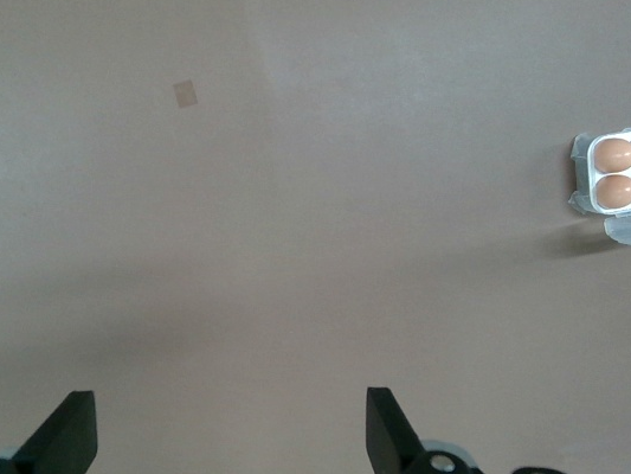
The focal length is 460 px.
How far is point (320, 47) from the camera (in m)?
0.56
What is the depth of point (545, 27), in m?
0.56
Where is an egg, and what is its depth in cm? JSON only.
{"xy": [615, 153], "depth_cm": 54.0}
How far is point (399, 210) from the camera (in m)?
0.58
